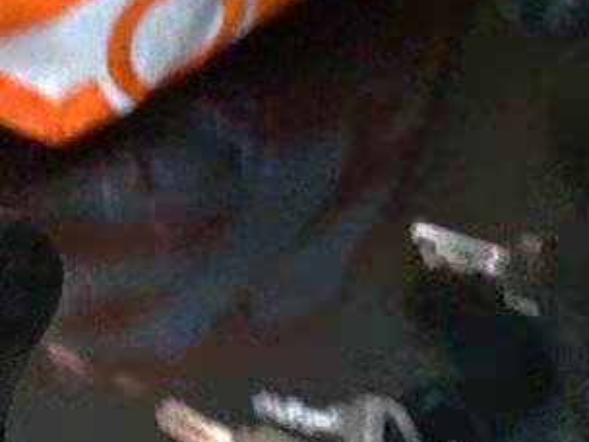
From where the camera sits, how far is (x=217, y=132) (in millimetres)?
288

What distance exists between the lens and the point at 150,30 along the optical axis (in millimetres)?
265

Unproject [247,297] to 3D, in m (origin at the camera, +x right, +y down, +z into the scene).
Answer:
(-0.016, 0.025, 0.250)

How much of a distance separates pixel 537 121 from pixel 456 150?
0.113ft

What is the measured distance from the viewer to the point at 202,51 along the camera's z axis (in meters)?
0.29

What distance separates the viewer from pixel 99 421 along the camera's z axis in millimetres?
224

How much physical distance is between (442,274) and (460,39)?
0.11 m

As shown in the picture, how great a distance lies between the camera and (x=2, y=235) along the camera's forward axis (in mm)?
84

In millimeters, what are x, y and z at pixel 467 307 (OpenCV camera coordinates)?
(53, 27, 250)

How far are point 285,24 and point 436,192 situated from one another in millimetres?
99

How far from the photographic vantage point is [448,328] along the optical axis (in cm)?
24.6

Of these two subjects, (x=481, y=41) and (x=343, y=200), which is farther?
(x=481, y=41)

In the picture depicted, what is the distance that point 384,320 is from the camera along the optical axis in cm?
24.6

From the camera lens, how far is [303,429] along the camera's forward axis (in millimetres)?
224

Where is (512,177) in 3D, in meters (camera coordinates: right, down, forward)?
(0.075, -0.015, 0.279)

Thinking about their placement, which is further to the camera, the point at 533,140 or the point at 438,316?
the point at 533,140

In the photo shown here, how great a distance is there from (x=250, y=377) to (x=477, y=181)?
0.11 metres

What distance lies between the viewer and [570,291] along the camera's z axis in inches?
3.77

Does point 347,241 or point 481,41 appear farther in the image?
point 481,41

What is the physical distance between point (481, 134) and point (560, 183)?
0.03m

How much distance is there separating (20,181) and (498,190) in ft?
0.55
